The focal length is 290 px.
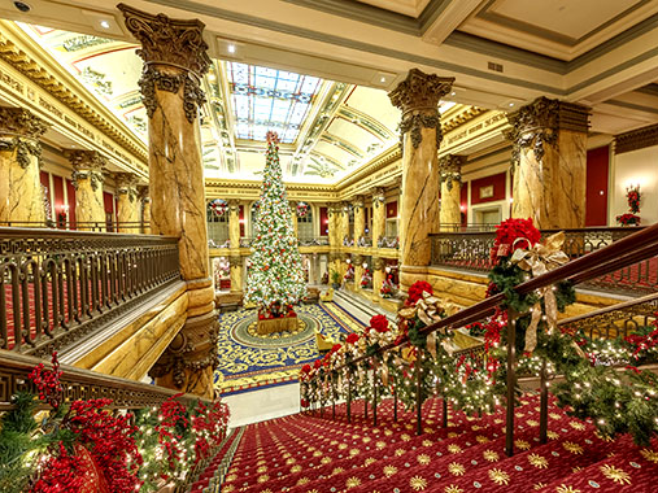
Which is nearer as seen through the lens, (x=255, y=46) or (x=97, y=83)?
(x=255, y=46)

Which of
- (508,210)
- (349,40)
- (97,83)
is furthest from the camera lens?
(508,210)

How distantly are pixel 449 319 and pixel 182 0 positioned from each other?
5.85 meters

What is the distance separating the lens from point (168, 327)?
3751 mm

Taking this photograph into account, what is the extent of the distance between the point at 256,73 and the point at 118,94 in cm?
423

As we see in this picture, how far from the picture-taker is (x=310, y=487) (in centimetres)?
186

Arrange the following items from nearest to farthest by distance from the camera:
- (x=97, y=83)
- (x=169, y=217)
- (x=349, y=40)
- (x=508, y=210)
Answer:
1. (x=169, y=217)
2. (x=349, y=40)
3. (x=97, y=83)
4. (x=508, y=210)

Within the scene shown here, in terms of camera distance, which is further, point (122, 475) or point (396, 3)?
point (396, 3)

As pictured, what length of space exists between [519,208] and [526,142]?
63.7 inches

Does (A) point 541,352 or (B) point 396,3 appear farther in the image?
(B) point 396,3

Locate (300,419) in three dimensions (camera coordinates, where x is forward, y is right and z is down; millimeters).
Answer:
(5992, -536, 3517)

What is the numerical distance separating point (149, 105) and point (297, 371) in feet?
26.7

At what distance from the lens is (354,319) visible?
14453 millimetres

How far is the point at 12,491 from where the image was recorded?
3.48 ft

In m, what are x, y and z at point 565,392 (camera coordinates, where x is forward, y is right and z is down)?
(1.41, 1.20, 0.74)

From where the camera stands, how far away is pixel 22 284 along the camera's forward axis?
77.5 inches

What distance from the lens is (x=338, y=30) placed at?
5.38m

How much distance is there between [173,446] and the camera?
247 centimetres

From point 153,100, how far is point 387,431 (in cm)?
531

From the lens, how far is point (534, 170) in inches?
267

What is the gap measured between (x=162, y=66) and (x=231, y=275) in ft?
50.6

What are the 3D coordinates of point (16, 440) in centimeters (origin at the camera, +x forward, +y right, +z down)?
(117, -116, 73)

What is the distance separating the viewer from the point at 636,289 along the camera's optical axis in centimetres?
374
